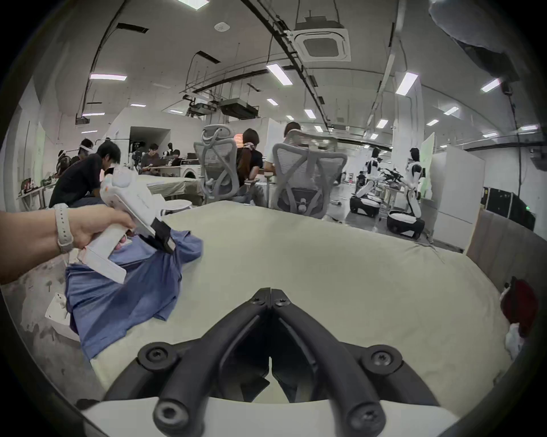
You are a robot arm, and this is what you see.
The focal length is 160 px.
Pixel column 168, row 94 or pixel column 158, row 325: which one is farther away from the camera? pixel column 168, row 94
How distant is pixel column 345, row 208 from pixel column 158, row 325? approx. 375.0 centimetres
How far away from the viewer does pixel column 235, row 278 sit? approx. 40.8 centimetres
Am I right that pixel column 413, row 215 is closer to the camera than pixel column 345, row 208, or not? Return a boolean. true
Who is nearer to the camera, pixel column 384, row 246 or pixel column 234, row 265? pixel column 234, row 265
